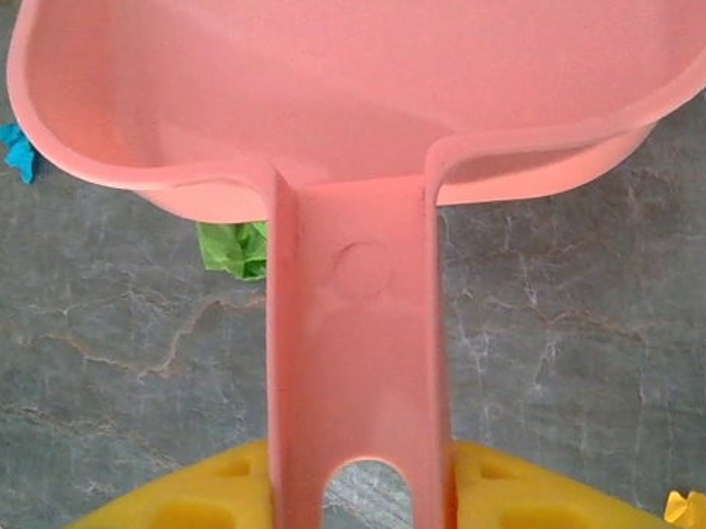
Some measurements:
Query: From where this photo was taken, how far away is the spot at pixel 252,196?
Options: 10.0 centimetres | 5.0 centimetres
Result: 10.0 centimetres
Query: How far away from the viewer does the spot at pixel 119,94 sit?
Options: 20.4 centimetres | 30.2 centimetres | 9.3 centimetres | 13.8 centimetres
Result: 13.8 centimetres
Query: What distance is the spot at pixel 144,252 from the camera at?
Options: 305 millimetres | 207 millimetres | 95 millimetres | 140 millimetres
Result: 305 millimetres
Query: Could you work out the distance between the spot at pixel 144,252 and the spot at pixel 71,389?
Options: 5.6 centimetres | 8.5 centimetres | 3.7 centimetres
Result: 8.5 centimetres
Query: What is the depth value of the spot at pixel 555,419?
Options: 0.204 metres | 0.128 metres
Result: 0.204 metres
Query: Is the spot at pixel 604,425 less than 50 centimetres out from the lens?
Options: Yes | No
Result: Yes
